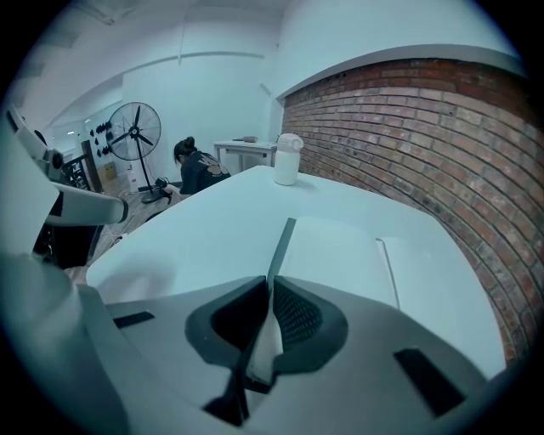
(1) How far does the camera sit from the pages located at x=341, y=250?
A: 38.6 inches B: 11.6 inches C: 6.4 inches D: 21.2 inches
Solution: C: 6.4 inches
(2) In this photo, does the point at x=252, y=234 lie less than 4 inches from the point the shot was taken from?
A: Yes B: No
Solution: B: No
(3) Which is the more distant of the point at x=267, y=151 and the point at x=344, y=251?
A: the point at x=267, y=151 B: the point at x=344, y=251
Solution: A: the point at x=267, y=151
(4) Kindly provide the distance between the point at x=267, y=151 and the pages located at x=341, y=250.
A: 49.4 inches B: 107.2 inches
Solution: A: 49.4 inches
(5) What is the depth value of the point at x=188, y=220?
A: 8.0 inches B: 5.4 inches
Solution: A: 8.0 inches
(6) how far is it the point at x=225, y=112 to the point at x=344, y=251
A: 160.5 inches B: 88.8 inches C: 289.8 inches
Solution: B: 88.8 inches
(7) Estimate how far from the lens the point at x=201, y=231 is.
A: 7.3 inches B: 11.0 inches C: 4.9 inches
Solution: A: 7.3 inches
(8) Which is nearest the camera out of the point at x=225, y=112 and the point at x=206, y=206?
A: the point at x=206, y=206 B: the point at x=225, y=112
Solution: A: the point at x=206, y=206
